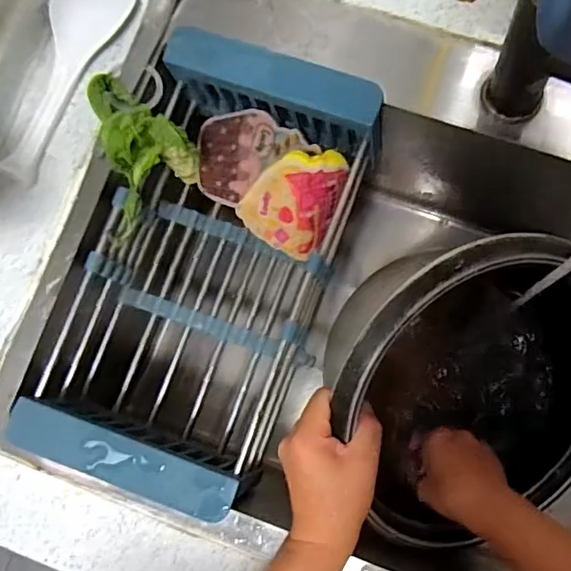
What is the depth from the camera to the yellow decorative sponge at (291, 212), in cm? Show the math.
Edges: (339, 152), (267, 244)
True size across the view ~ 10.4 cm
Apparent size = sqrt((339 - 267)**2 + (244 - 152)**2) = 117 px
Focal length ~ 540 px
Depth = focal length * true size / apparent size = 540 * 10.4 / 117 = 48.0 cm
